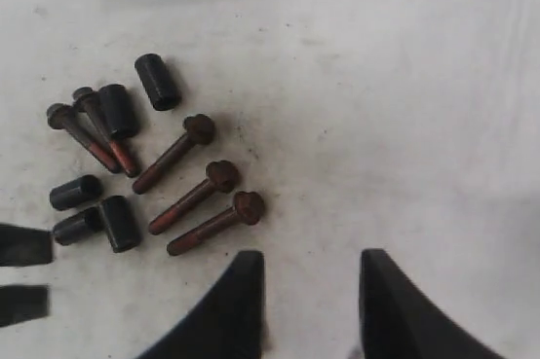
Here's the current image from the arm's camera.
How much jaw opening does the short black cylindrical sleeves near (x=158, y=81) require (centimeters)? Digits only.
1.9
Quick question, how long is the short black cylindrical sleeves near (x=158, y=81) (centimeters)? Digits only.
3.8
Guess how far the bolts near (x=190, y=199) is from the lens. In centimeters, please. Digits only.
28.9
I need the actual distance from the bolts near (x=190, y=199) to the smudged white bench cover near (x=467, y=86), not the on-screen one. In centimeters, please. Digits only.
17.0
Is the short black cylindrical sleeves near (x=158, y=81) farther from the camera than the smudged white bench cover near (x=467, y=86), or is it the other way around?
short black cylindrical sleeves
